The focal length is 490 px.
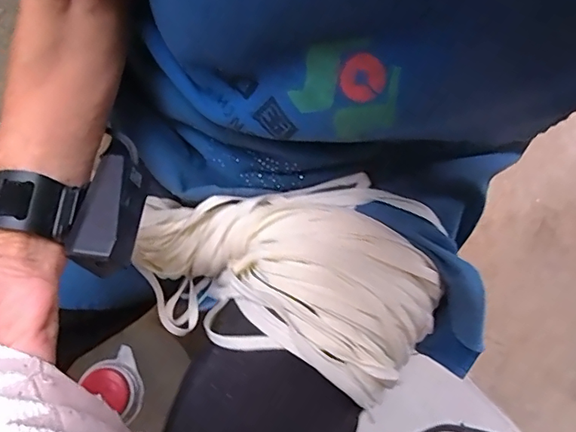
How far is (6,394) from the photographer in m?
0.214

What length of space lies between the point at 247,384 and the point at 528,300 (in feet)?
2.191

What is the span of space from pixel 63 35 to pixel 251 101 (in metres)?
0.121

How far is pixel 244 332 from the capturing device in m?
0.335

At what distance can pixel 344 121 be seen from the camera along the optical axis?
0.287 m

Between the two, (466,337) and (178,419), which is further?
(466,337)

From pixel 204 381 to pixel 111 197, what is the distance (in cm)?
14.6

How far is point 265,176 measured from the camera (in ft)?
1.305

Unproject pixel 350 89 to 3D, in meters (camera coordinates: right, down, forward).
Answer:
(0.034, -0.069, 0.273)

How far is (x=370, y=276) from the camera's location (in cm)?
34.3

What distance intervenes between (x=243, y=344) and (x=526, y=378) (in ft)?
2.187

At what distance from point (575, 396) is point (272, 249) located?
71.5 centimetres

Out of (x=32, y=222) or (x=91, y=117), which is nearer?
(x=32, y=222)

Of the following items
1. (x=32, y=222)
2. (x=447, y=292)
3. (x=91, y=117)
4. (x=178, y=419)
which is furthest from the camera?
(x=447, y=292)

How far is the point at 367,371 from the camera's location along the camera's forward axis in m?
0.328

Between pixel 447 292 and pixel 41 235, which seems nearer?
pixel 41 235

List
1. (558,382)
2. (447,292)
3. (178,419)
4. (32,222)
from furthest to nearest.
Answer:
(558,382), (447,292), (178,419), (32,222)

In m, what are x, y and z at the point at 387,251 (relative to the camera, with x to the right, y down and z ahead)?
(0.069, 0.025, 0.353)

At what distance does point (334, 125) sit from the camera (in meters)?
0.293

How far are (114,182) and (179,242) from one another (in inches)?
4.95

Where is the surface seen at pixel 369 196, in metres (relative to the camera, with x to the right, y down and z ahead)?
(0.060, -0.014, 0.371)

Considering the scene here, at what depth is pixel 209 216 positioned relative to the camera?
39.0 centimetres

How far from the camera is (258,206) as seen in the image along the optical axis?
374mm
